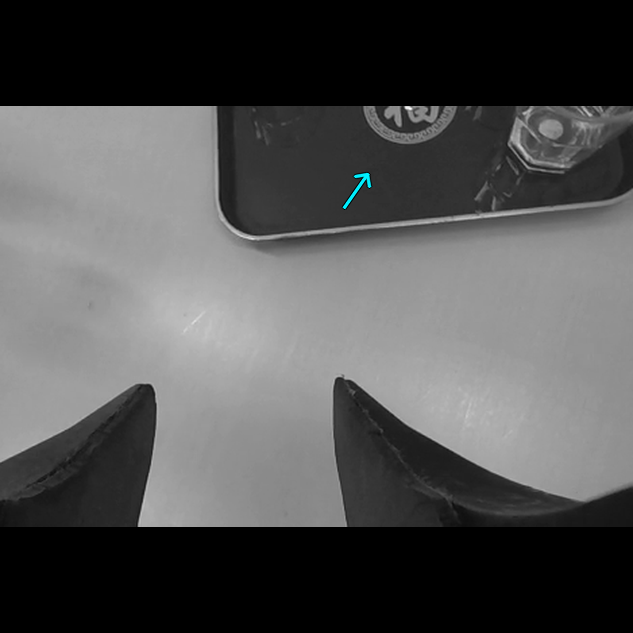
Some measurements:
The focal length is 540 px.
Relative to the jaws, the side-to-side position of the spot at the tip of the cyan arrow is 7 centimetres to the right.
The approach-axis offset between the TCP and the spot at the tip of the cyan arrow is 19 centimetres.
